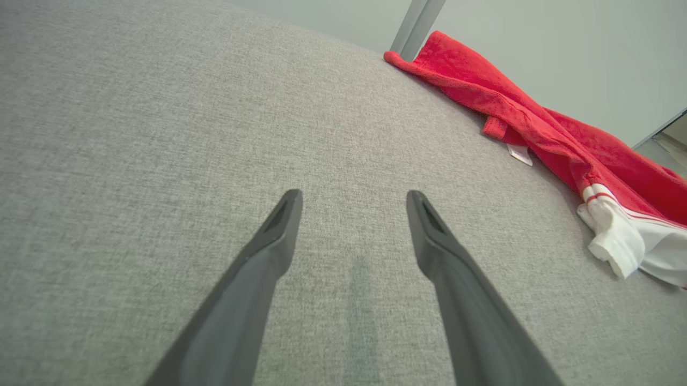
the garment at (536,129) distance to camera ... 25.4 centimetres
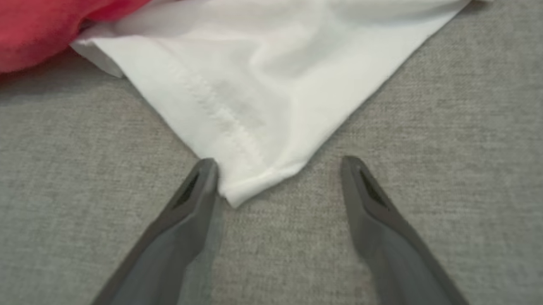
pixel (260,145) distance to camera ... 10.2 centimetres
